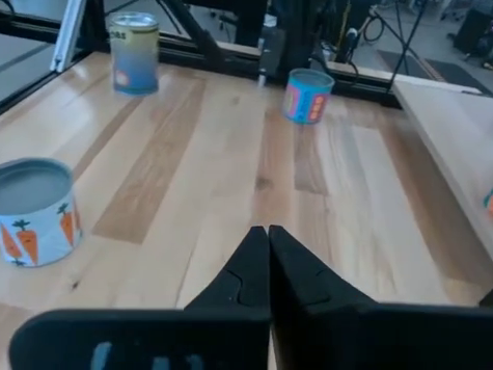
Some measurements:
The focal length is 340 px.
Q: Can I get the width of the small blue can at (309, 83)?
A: 60 millimetres wide.
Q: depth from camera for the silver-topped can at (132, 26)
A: It's roughly 444 millimetres from the lens.
